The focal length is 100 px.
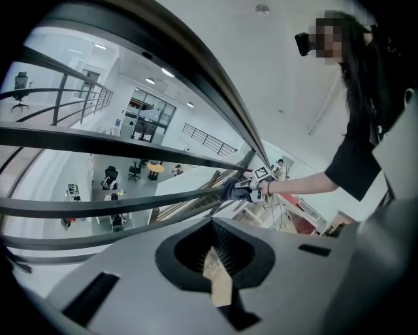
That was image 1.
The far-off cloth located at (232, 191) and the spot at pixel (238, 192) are 1.4 inches apart.
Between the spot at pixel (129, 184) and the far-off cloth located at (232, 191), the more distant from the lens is the spot at pixel (129, 184).
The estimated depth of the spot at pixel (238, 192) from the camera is 20.0 inches.
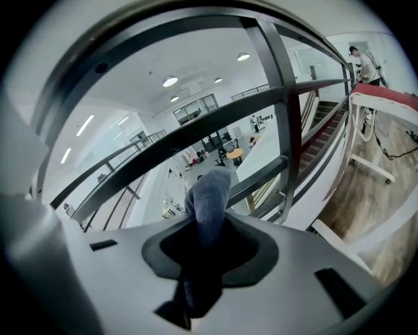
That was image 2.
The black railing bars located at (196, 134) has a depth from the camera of 6.9 inches.
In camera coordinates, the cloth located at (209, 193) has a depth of 4.1 inches.
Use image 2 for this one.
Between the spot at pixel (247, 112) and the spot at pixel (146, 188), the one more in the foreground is the spot at pixel (247, 112).
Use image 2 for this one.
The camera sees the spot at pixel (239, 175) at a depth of 88.6 inches.
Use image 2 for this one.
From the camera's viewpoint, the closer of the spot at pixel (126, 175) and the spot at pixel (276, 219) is the spot at pixel (126, 175).
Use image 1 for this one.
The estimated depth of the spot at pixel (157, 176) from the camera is 230.3 inches.
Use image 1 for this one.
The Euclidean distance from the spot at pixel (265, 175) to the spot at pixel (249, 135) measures 8.9 inches.
